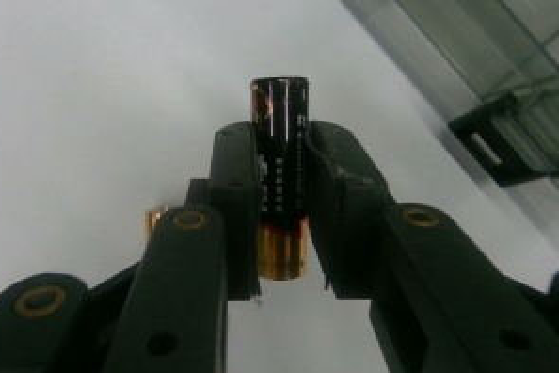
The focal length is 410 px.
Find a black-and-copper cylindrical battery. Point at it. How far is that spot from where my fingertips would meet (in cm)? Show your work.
Where the fingertips would meet: pixel (282, 189), depth ≈ 11.2 cm
Black-and-copper cylindrical battery: pixel (279, 113), depth ≈ 9.1 cm
Forward = object depth - fingertip depth = 9.1 - 11.2 = -2.1 cm
Right of the fingertips ≈ -0.2 cm
Down from the fingertips ≈ -1.8 cm
Distance = sqrt(forward^2 + right^2 + down^2) = sqrt((-2.1)^2 + (-0.2)^2 + (-1.8)^2) = 2.8 cm
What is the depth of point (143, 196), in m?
0.141
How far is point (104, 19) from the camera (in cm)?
14.0
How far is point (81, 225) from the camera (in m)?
0.142
